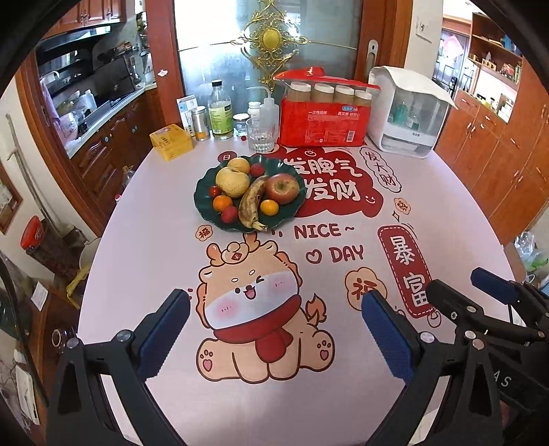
Operator: Which is nearer to the camera, would you say: the red apple located at x=281, y=188 or the green plate located at x=273, y=166?
Robot: the red apple
Operator: is the red apple located at x=281, y=188 over 2.8 centimeters wide
Yes or no?
Robot: yes
